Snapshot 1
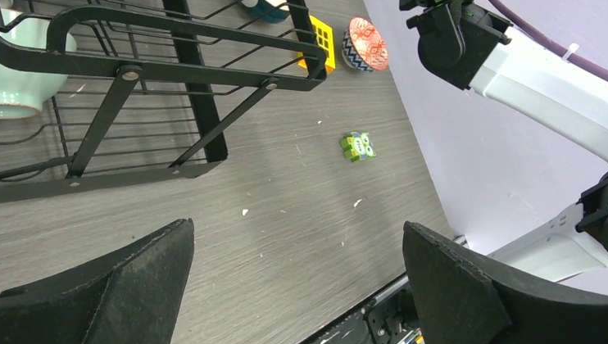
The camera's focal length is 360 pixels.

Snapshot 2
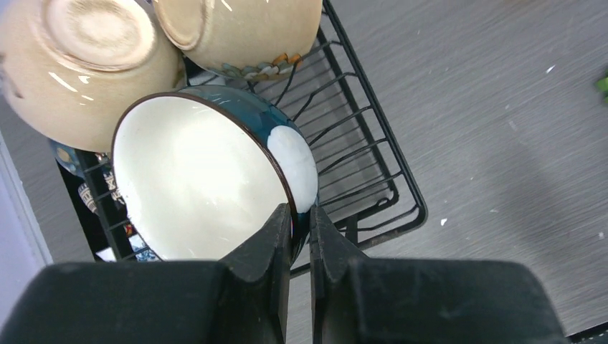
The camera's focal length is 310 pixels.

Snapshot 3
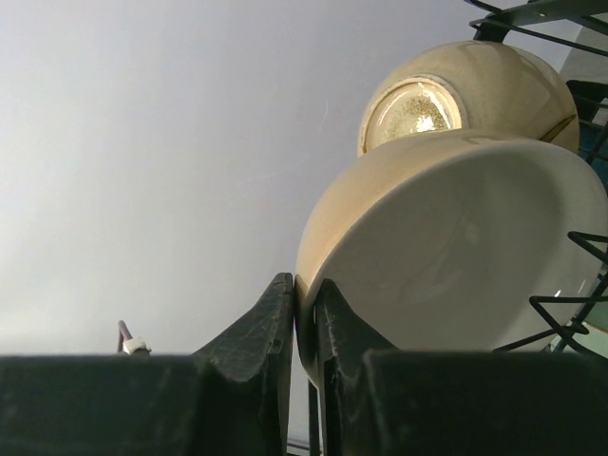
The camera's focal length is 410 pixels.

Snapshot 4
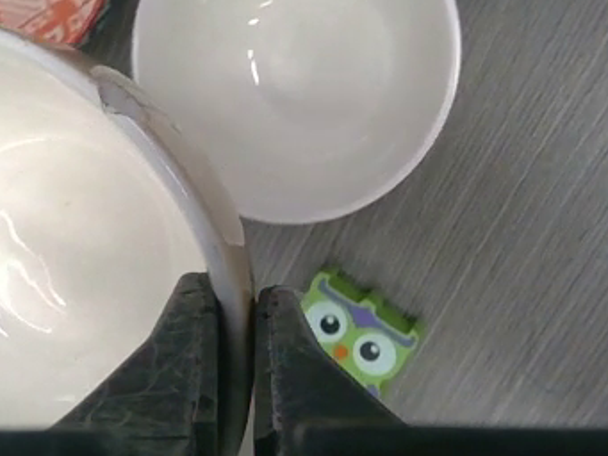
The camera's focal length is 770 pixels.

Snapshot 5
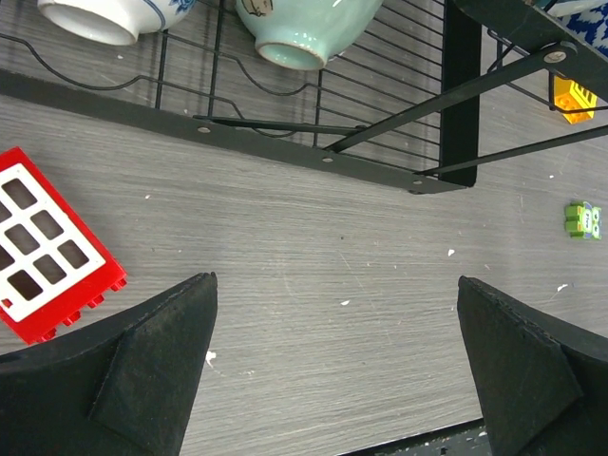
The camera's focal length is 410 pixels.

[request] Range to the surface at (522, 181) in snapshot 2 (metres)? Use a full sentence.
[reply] The range from the camera to the surface at (522, 181) in snapshot 2 is 0.395 metres.
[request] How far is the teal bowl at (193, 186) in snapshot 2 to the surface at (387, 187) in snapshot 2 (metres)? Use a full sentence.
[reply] The 3D distance between the teal bowl at (193, 186) in snapshot 2 and the surface at (387, 187) in snapshot 2 comes to 0.295 metres.
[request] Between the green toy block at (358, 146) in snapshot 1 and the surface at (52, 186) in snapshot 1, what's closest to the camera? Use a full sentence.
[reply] The nearer to the camera, of the green toy block at (358, 146) in snapshot 1 and the surface at (52, 186) in snapshot 1, is the surface at (52, 186) in snapshot 1.
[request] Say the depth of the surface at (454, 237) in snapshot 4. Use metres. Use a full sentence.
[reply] The distance between the lens and the surface at (454, 237) in snapshot 4 is 0.314 metres.
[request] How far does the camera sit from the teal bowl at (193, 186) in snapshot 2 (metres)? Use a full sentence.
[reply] Looking through the camera, the teal bowl at (193, 186) in snapshot 2 is about 0.182 metres away.
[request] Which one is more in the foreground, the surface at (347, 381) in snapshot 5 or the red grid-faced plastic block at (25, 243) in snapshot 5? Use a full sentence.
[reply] Checking the surface at (347, 381) in snapshot 5 against the red grid-faced plastic block at (25, 243) in snapshot 5, the one with less depth is the red grid-faced plastic block at (25, 243) in snapshot 5.
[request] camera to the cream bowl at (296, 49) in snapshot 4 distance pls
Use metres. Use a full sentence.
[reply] The scene depth at the cream bowl at (296, 49) in snapshot 4 is 0.297 metres.
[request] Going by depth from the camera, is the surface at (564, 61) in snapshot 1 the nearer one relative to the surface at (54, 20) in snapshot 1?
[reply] no
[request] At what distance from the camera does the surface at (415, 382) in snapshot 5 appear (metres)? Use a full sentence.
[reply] The z-distance from the camera to the surface at (415, 382) in snapshot 5 is 0.414 metres.
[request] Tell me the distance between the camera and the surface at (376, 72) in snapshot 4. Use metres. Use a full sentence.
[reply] Relative to the camera, the surface at (376, 72) in snapshot 4 sits at a depth of 0.291 metres.
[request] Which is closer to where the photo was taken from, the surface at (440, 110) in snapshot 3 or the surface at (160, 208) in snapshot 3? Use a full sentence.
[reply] In the comparison between the surface at (440, 110) in snapshot 3 and the surface at (160, 208) in snapshot 3, the closer to the camera is the surface at (440, 110) in snapshot 3.
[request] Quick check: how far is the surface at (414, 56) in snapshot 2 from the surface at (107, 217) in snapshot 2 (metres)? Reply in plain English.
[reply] Straight-line distance, the surface at (414, 56) in snapshot 2 to the surface at (107, 217) in snapshot 2: 0.401 metres.
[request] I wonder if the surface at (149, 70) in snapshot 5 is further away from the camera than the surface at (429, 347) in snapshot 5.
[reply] no
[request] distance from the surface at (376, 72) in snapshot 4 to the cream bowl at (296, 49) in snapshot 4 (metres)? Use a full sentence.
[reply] The Euclidean distance from the surface at (376, 72) in snapshot 4 to the cream bowl at (296, 49) in snapshot 4 measures 0.033 metres.
